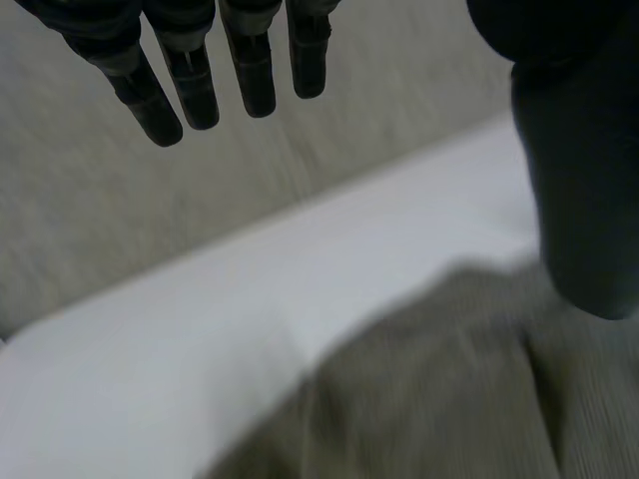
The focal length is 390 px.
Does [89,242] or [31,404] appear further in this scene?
[89,242]

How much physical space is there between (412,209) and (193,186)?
0.380 m

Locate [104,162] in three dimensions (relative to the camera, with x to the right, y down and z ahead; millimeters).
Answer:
(-345, -129, 621)

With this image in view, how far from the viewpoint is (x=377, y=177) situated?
26.42 inches

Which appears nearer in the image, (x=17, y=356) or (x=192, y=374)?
(x=192, y=374)

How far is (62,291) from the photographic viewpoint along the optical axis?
658 millimetres

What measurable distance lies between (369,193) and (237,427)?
0.411m

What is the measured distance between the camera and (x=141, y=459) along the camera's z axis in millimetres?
354

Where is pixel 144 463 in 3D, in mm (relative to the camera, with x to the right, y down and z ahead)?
(-158, 199, 349)

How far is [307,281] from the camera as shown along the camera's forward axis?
0.502m

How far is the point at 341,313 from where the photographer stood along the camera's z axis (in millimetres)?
441

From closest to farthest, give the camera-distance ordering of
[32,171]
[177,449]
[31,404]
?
[177,449]
[31,404]
[32,171]

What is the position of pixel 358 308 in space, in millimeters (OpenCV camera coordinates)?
(43, 74, 440)

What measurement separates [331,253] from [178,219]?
0.323m

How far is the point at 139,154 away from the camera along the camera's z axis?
63.6 centimetres

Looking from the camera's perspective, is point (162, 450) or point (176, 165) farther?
point (176, 165)

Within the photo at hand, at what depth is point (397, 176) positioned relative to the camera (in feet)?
2.153

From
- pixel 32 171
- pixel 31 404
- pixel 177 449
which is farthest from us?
pixel 32 171

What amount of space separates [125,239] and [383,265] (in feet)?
1.523

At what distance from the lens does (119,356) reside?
47.6 cm

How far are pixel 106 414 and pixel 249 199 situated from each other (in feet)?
1.381

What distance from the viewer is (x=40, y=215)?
0.614 m

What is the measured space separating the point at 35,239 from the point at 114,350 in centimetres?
28.1
